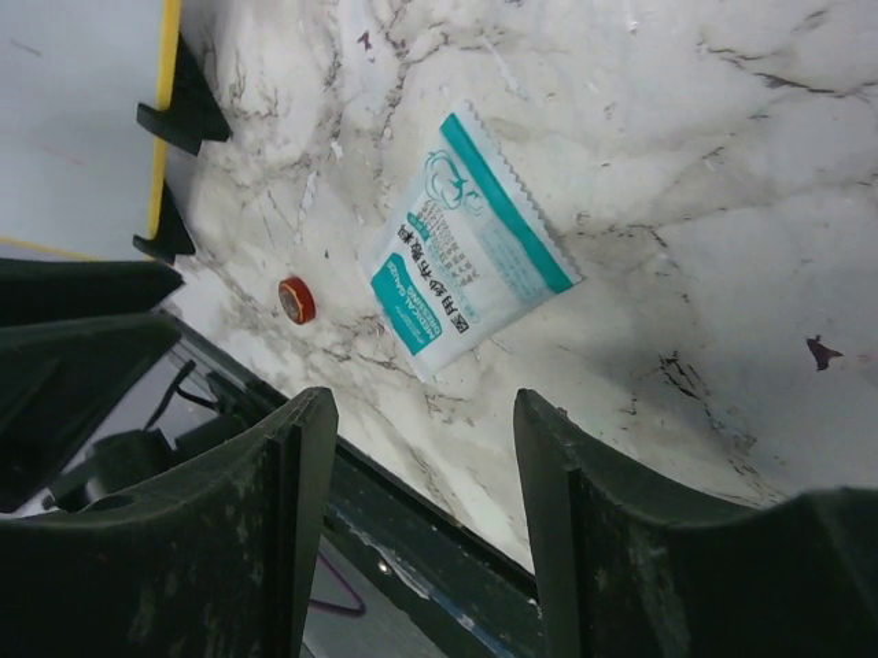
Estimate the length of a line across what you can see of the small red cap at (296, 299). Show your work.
Real size ≈ 2.6 cm
Edges: (286, 278), (308, 322)
Apparent size = sqrt((308 - 286)^2 + (322 - 278)^2) = 49 px
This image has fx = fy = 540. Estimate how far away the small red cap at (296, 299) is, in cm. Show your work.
Distance from the camera = focal length * real size / apparent size = 540 * 2.6 / 49 = 28.7 cm
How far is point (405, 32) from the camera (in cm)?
15.5
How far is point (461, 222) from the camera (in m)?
0.170
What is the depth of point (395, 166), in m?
0.184
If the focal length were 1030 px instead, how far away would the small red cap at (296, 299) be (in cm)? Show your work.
Distance from the camera = focal length * real size / apparent size = 1030 * 2.6 / 49 = 54.7 cm
